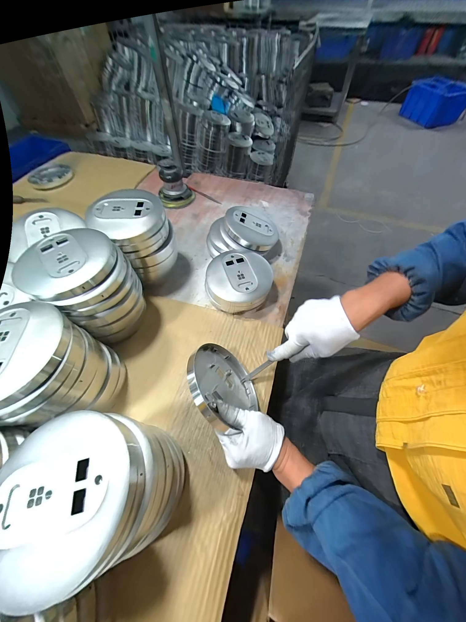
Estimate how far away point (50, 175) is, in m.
0.74
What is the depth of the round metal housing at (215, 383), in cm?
34.6
